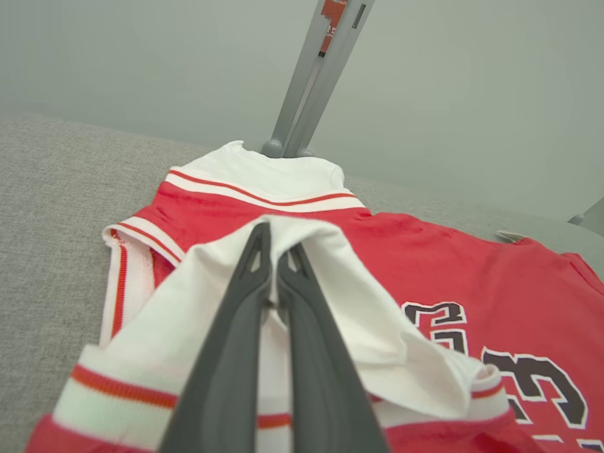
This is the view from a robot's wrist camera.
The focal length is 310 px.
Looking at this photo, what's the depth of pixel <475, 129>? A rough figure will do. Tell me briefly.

68 cm or so.

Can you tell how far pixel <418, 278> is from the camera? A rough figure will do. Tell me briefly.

23 cm.

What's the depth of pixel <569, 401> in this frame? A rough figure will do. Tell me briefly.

Its depth is about 20 cm.

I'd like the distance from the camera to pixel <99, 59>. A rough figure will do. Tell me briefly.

Pixel <99, 59> sits about 43 cm away.

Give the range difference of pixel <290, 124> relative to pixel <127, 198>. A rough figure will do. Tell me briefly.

Something like 40 cm.

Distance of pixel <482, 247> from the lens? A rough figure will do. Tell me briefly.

30 cm from the camera.

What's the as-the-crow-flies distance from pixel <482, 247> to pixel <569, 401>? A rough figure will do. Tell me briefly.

Around 13 cm, point to point.

